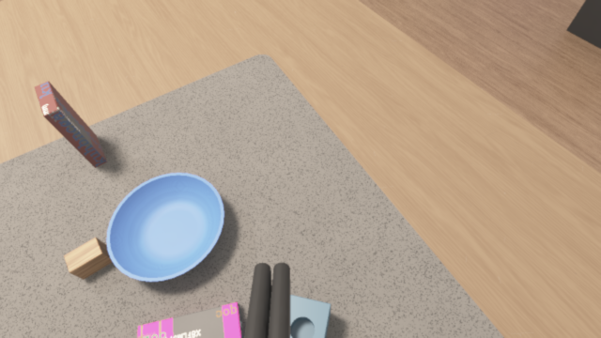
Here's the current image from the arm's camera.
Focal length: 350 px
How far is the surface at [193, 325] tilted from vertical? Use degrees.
90
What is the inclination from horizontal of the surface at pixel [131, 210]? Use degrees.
50
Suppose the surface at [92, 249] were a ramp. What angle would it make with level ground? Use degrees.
0
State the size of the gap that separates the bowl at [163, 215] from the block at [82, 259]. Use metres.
0.008
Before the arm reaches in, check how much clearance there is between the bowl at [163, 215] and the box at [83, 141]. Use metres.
0.081
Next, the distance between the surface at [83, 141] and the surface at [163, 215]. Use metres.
0.123
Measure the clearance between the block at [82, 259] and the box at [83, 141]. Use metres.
0.108
